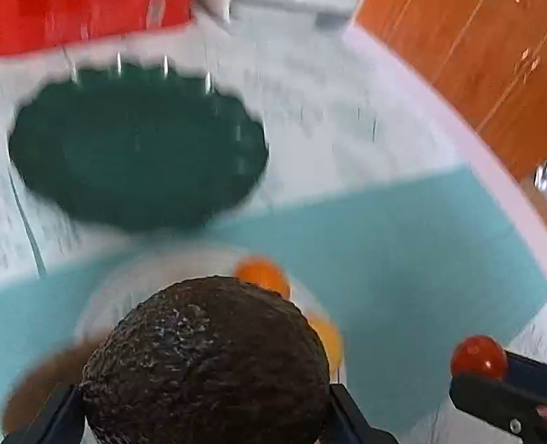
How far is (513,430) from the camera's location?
5.03 inches

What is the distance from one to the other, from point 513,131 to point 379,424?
1875mm

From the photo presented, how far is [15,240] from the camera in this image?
0.909ft

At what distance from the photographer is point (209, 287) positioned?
0.103 meters

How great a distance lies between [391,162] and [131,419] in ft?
1.586

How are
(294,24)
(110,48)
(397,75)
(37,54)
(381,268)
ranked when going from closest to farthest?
(381,268), (37,54), (110,48), (294,24), (397,75)

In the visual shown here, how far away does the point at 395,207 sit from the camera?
0.458m

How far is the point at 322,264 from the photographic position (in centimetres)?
36.8

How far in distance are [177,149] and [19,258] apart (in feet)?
0.596

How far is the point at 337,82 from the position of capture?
59.4 centimetres

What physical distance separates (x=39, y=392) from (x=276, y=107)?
0.409m

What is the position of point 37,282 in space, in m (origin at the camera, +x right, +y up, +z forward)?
(-0.173, -0.041, 0.264)

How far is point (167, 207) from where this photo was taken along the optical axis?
337mm

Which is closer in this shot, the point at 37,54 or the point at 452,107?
the point at 37,54

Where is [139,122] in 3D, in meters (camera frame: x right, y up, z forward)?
(-0.130, 0.104, 0.392)

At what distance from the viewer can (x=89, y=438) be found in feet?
0.702

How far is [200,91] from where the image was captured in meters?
0.437

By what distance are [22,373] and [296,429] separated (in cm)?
22.1

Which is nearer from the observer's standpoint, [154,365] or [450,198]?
[154,365]

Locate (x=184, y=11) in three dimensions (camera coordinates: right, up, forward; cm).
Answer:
(-11.2, 30.7, 52.5)

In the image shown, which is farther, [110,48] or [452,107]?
[452,107]

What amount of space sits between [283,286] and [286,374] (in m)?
0.201

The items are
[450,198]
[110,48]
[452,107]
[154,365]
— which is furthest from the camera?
[452,107]
